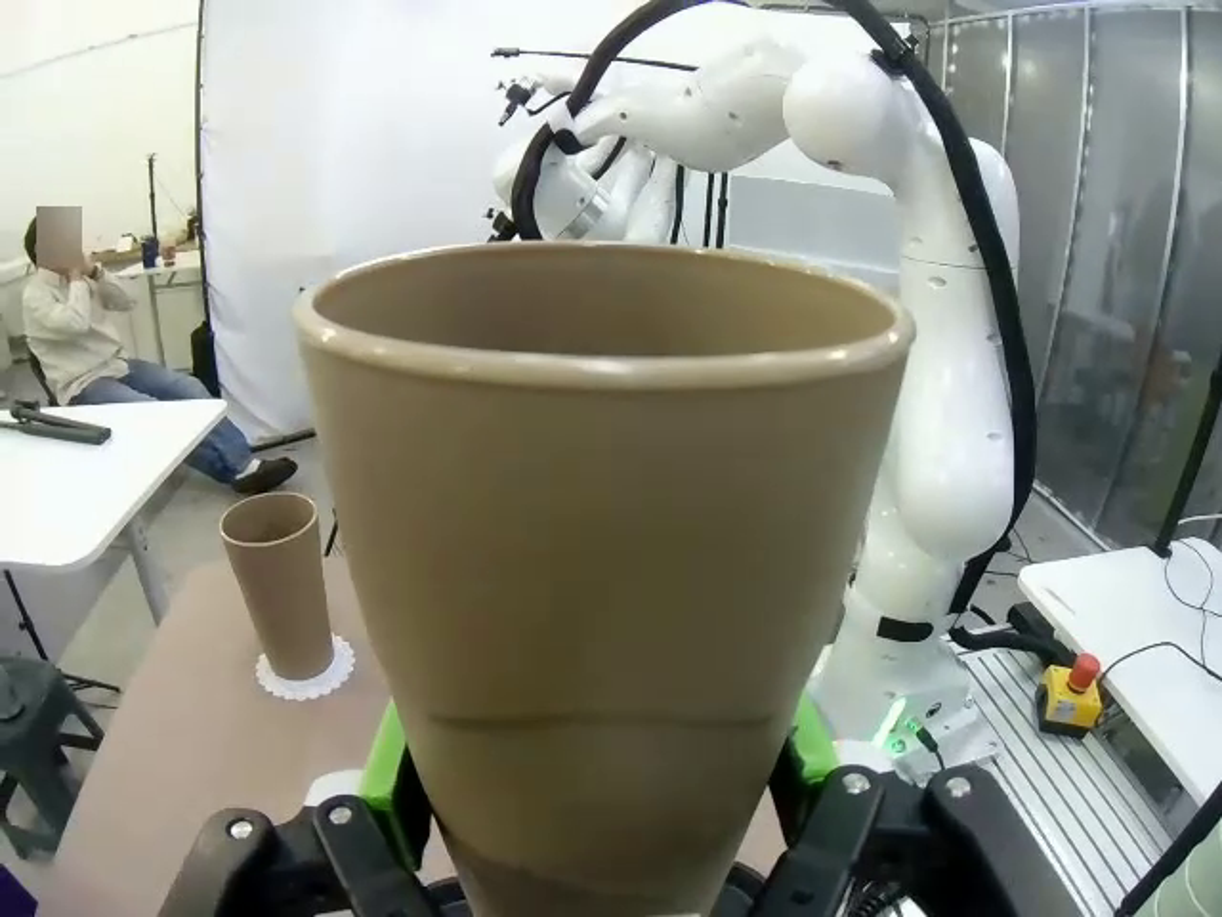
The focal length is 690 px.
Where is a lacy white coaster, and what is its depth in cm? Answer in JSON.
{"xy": [333, 677], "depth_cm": 58.5}
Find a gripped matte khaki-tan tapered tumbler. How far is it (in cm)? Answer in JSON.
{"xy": [600, 453], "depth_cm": 5.7}
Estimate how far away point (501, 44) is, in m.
2.65
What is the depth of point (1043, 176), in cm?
274.9
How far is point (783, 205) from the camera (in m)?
1.99
